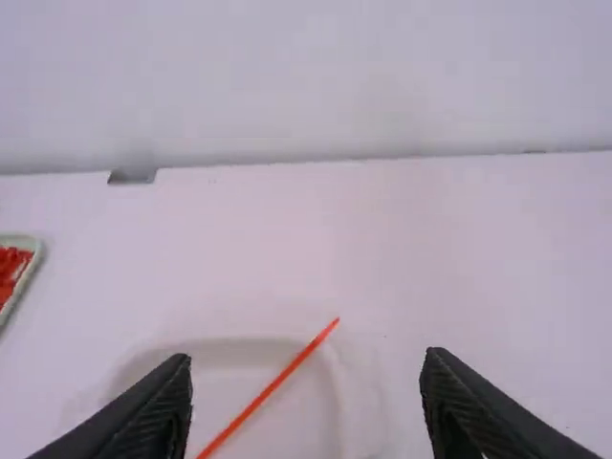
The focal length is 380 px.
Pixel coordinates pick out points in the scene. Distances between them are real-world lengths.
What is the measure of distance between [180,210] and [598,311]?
1.549ft

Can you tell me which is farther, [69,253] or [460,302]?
[69,253]

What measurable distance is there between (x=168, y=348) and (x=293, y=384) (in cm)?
11.1

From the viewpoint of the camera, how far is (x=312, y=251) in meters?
0.426

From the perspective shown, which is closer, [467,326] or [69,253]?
[467,326]

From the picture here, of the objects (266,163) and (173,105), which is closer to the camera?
(173,105)

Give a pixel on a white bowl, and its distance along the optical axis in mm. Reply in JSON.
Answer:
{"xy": [316, 356], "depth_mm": 323}

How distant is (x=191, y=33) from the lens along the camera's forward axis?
0.418m

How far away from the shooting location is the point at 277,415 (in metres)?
0.310

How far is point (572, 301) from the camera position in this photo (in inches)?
14.69

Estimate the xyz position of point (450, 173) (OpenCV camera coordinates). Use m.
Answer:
(0.194, -0.082, 0.505)

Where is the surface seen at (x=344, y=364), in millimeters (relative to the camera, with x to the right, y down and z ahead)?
(34, 118, 339)

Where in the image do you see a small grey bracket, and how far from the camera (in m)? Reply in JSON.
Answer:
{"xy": [132, 176], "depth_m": 0.531}

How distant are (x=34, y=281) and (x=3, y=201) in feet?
0.549

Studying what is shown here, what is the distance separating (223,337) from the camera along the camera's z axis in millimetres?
323

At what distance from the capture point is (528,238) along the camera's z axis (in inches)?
16.81

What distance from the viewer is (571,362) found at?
0.333m

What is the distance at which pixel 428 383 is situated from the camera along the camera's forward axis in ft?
0.297

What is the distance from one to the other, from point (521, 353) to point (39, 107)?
0.624 metres
